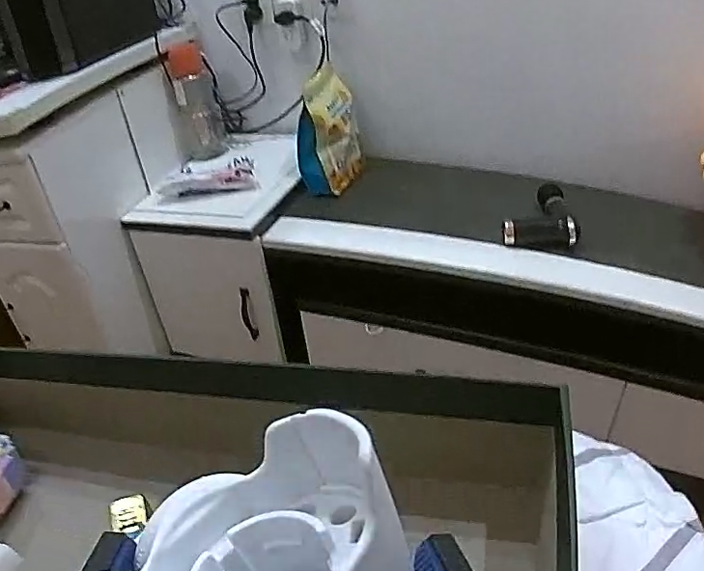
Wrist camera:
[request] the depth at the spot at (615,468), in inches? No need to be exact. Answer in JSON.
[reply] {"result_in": 9}
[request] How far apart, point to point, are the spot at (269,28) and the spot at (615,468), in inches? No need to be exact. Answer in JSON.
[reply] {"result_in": 46}
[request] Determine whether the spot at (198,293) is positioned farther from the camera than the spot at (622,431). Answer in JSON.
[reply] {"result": true}
